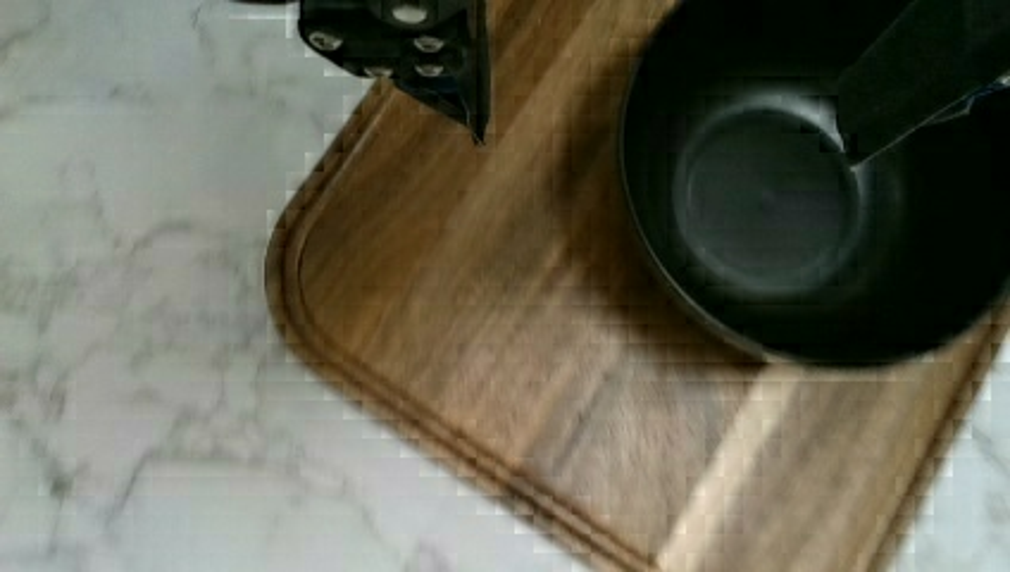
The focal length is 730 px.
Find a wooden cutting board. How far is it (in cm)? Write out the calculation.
Pixel: (468, 301)
Edges: (368, 98), (920, 489)
Size in the image = √((920 − 368)² + (489 − 98)²) = 676 px
Actual size ≈ 30.8 cm
Depth = focal length × actual size / size in the image = 730 × 30.8 / 676 = 33.3 cm
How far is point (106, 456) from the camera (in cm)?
32.7
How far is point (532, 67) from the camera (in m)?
0.356
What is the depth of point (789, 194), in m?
0.349
